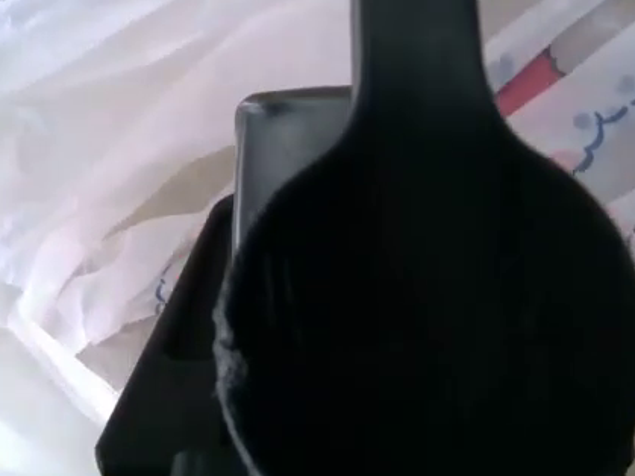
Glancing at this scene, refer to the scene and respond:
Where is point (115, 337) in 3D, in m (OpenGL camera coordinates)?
(-0.089, -0.044, -0.213)

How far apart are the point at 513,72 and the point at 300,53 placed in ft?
0.315

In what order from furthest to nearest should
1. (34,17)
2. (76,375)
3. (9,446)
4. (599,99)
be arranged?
(599,99) → (76,375) → (9,446) → (34,17)

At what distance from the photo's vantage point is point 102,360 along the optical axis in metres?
0.210

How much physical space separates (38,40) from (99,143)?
7.5 cm

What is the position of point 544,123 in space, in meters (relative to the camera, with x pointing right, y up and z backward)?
(0.096, 0.049, -0.216)

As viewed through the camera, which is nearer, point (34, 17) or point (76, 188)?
point (34, 17)

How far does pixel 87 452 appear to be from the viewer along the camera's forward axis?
154 mm

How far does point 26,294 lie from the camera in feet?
0.610

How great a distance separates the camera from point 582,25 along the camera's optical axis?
8.72 inches

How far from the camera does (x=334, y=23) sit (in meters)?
0.193

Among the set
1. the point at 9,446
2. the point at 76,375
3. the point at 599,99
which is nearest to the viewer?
the point at 9,446

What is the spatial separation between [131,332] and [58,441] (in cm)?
6.5

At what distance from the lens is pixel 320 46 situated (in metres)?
0.199

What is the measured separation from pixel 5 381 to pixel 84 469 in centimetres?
4.0

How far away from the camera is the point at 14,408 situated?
6.01 inches

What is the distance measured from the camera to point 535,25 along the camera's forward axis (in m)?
0.223

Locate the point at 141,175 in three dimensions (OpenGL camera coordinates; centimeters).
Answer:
(-7.8, 2.8, -21.5)

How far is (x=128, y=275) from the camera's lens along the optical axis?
0.216m

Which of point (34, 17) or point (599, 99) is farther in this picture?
point (599, 99)

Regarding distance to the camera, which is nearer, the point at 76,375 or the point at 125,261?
the point at 76,375

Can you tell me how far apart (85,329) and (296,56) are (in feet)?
0.479

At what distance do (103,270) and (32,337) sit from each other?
0.045 m
